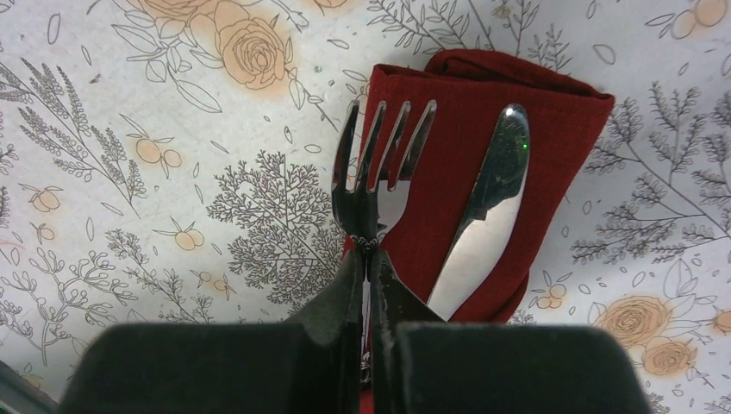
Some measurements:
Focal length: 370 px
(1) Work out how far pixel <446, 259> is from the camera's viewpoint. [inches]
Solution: Pixel <446, 259> sits about 6.8 inches away.
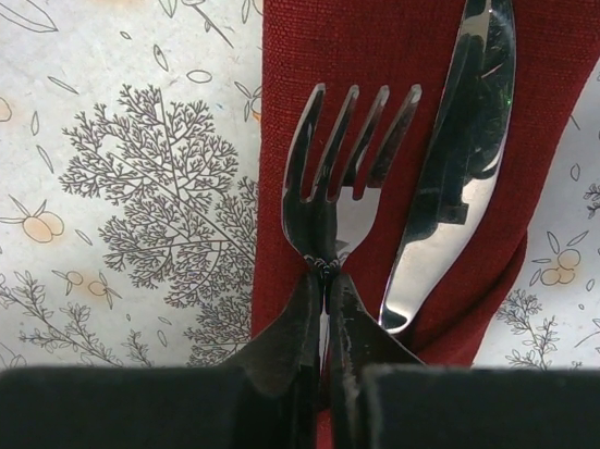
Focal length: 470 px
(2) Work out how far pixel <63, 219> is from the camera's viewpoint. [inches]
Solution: Pixel <63, 219> sits about 6.7 inches away.
